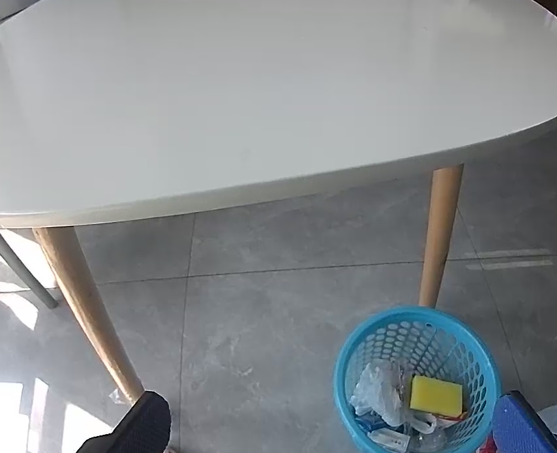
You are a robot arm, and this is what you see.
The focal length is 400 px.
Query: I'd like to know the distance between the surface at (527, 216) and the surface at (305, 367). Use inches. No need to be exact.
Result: approx 34in
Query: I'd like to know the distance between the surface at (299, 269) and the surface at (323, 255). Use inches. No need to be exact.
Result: approx 3in
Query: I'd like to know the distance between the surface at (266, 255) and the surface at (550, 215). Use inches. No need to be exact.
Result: approx 37in
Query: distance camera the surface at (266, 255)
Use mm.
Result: It's about 1058mm away.
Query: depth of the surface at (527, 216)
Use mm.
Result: It's 1117mm away.
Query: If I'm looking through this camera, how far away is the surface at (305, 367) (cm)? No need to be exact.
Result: The depth is 84cm.
